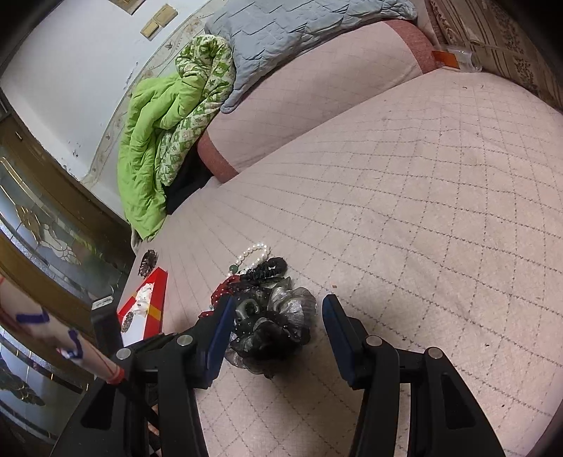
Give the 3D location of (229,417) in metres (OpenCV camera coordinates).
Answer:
(-0.050, 0.181, 0.164)

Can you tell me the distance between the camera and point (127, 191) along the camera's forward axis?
2.363ft

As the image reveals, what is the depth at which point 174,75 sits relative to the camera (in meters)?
0.54

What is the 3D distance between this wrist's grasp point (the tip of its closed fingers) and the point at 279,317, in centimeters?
4.4

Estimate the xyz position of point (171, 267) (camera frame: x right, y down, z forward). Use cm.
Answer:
(-26.3, 6.2, 48.7)

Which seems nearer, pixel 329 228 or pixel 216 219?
pixel 329 228

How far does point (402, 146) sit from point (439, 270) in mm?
195

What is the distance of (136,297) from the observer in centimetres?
43.9

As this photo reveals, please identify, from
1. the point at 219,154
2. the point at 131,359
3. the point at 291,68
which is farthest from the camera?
the point at 219,154

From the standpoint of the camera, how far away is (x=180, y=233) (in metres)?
0.59

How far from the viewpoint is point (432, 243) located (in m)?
0.16

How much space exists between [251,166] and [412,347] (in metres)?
0.56

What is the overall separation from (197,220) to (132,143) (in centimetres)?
45.5

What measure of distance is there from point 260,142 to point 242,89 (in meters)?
0.16

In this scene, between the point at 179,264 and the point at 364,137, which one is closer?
the point at 364,137

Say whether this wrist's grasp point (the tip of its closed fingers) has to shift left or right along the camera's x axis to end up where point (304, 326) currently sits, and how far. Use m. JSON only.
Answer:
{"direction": "right", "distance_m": 0.020}

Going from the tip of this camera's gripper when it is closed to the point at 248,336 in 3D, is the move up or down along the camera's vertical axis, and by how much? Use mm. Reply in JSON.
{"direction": "down", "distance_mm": 40}

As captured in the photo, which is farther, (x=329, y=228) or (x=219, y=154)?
(x=219, y=154)

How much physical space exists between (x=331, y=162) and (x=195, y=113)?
18.43 inches

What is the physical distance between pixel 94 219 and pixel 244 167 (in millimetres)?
1080

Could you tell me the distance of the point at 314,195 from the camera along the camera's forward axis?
307 millimetres

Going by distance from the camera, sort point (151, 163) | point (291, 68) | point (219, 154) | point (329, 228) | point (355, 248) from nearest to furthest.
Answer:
point (355, 248) → point (329, 228) → point (291, 68) → point (219, 154) → point (151, 163)

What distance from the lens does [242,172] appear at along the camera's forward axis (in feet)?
1.97

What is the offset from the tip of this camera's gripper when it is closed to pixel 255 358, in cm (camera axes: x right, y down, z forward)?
(-1.9, 5.7, 2.7)

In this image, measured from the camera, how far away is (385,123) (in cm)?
30.1

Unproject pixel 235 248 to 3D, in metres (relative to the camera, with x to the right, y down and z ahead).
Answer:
(-0.070, 0.010, 0.354)

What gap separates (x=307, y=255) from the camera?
0.817 feet
